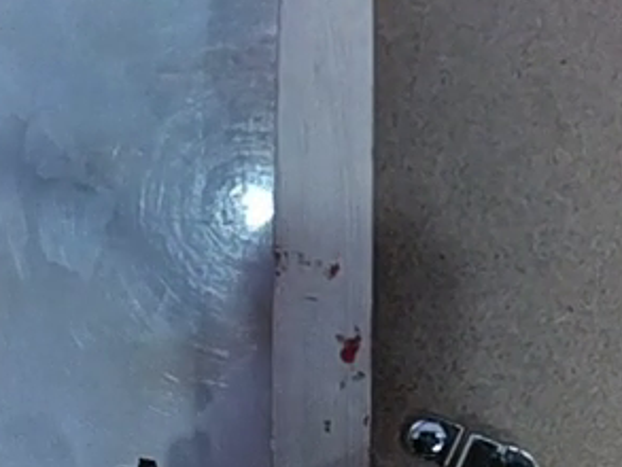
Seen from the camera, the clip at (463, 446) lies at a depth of twelve centimetres.
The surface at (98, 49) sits fourteen centimetres from the camera.
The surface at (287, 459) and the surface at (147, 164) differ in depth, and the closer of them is the surface at (287, 459).
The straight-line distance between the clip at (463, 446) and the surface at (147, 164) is eight centimetres.
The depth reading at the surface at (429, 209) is thirteen centimetres.
